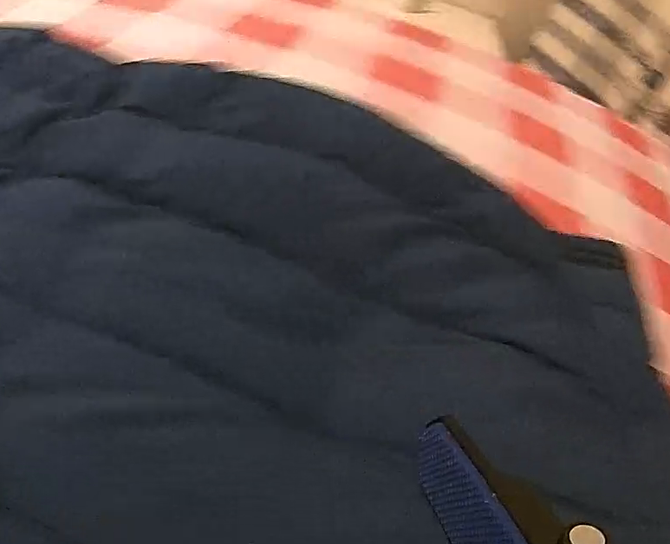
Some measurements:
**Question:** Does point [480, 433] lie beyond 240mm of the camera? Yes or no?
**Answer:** No

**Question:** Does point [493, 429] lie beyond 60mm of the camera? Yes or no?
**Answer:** Yes

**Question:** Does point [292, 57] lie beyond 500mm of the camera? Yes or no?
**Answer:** No

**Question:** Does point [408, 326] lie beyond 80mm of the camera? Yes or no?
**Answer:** Yes

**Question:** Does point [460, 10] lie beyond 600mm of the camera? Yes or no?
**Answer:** Yes

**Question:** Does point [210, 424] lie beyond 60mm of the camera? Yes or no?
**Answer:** Yes

